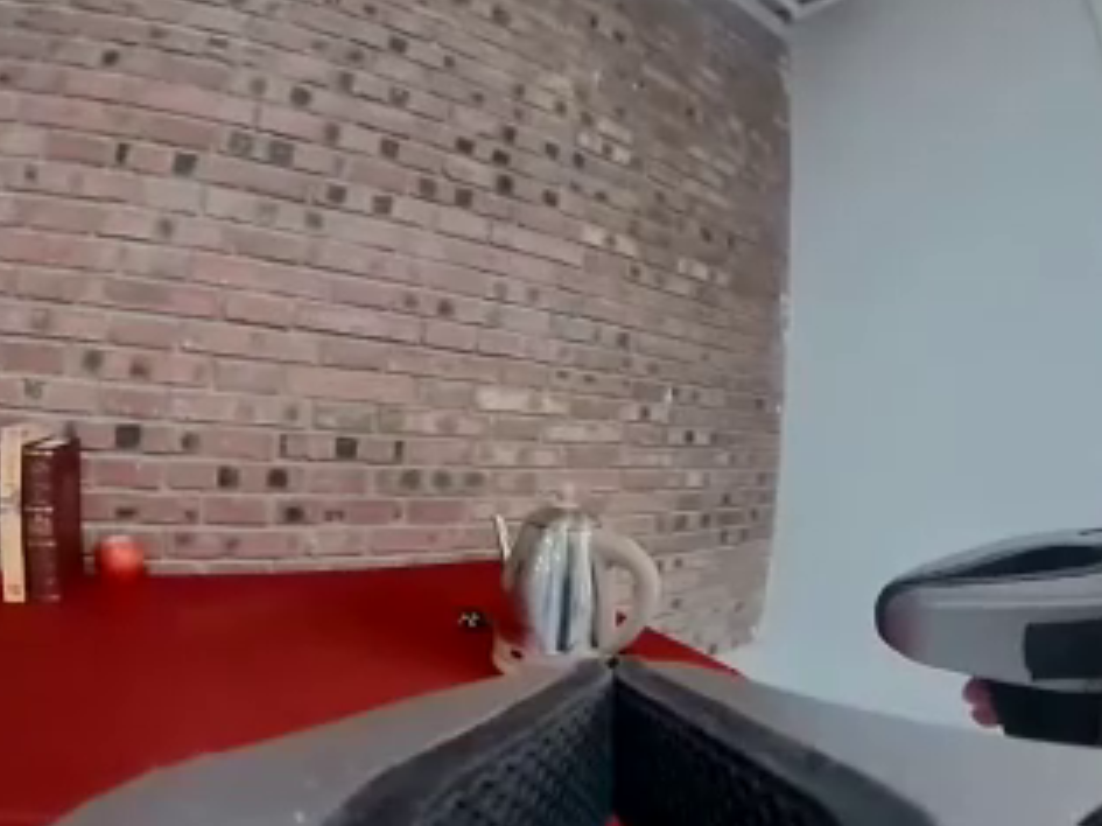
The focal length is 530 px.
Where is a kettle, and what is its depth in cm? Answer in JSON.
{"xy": [557, 614], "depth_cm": 61.4}
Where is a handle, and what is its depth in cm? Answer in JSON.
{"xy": [610, 551], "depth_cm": 61.4}
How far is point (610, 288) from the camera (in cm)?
125.4
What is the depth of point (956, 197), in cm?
124.4
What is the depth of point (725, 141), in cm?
149.0
